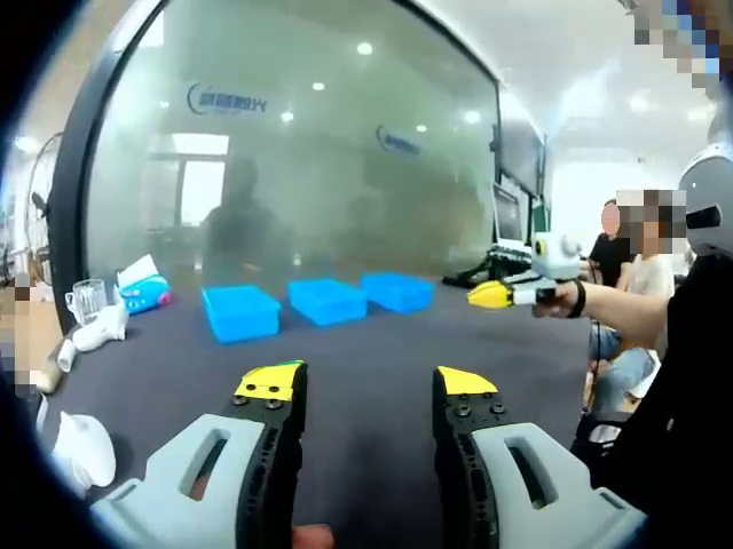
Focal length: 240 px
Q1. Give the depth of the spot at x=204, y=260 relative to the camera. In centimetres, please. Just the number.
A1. 51.2

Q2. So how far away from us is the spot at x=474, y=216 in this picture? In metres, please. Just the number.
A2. 1.251

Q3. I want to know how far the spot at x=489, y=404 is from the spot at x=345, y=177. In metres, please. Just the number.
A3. 0.754

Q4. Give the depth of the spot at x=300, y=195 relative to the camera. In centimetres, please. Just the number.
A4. 65.4

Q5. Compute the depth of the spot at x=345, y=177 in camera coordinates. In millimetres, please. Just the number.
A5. 733

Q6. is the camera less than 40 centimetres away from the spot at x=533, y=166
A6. Nope.

